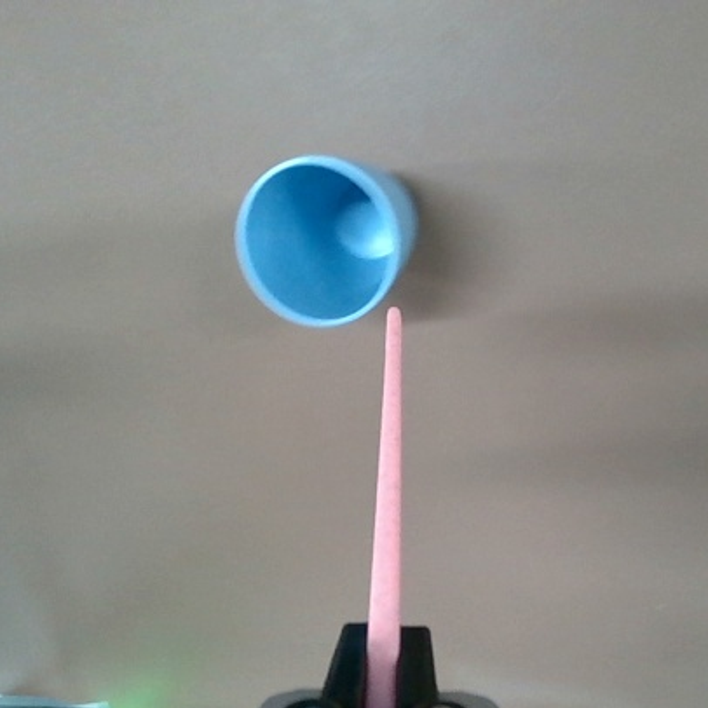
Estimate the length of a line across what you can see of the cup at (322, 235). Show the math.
Real size ≈ 8.2 cm
Opposite edges: (289, 320), (352, 163)
Size in the image = sqrt((352 - 289)^2 + (320 - 163)^2) = 169 px
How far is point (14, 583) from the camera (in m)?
0.600
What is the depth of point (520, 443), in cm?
46.2
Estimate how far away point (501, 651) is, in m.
0.538
